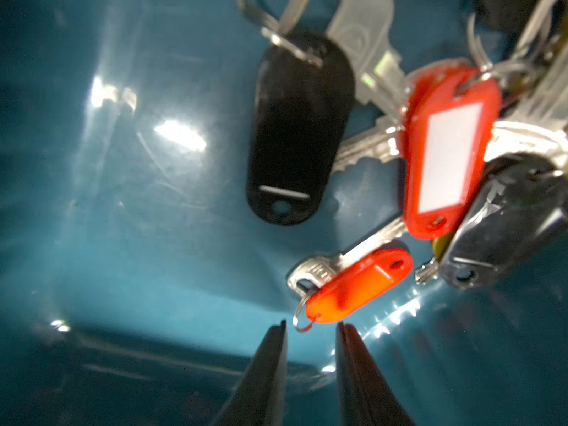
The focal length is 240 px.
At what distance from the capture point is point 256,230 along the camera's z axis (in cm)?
7.9

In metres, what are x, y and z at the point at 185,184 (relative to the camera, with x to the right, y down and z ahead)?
(-0.027, -0.008, 0.068)

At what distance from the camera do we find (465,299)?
9.1 centimetres

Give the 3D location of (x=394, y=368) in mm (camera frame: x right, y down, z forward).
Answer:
(50, 66, 105)

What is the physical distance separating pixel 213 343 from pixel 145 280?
0.143 feet

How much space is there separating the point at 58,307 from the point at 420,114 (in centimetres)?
13.1

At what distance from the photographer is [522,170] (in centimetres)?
6.0

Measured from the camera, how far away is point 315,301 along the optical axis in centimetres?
9.4

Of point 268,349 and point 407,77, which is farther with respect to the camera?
point 268,349

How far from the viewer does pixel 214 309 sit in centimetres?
9.9

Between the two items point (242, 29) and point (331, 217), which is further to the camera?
point (331, 217)

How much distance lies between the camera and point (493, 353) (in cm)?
7.8

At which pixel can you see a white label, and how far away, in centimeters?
(447, 151), 5.8 centimeters

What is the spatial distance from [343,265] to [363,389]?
1.44 inches

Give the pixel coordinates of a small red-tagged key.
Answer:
(360,286)

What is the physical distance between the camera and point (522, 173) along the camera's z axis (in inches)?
2.35

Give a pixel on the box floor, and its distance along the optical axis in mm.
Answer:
(126, 228), 77 mm

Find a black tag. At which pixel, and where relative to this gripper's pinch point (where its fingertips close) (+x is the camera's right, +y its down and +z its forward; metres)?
(297,129), offset (-0.006, -0.067, -0.039)

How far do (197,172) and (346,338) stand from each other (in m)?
0.070

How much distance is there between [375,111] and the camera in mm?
58
